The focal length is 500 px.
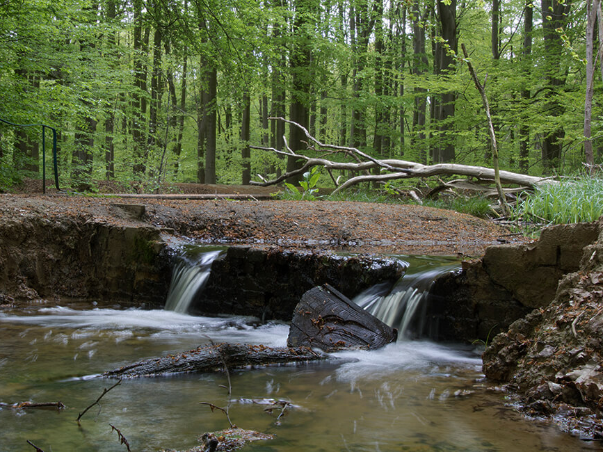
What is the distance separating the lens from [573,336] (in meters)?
3.21

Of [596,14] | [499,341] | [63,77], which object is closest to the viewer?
[499,341]

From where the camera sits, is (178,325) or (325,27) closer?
(178,325)

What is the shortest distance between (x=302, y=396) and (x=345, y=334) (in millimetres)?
1381

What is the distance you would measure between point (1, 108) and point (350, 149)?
7.97m

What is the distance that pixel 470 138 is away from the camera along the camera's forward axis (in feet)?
61.0

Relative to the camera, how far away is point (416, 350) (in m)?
4.66

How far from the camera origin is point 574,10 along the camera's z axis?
50.8 feet

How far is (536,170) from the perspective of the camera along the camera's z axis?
2022 cm

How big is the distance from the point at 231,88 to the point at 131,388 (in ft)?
36.5

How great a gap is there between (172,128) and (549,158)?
14822 millimetres

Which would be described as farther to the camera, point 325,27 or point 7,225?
point 325,27

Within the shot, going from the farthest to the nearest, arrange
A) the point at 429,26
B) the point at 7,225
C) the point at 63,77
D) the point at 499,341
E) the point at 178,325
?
1. the point at 63,77
2. the point at 429,26
3. the point at 7,225
4. the point at 178,325
5. the point at 499,341

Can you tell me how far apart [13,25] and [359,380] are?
1069 cm

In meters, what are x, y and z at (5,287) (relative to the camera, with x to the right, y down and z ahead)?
(-3.96, 0.82, 6.69)

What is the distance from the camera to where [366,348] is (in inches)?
178

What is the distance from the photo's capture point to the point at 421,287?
5.11 meters

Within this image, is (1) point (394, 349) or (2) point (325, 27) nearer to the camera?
(1) point (394, 349)

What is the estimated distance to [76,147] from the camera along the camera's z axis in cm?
1638

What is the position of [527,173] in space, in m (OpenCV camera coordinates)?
(8.47, -1.97, 18.83)

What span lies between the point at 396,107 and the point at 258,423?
722 inches

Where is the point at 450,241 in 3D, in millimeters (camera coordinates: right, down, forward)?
(2501, 263, 8438)

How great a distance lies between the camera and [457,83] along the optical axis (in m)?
14.3
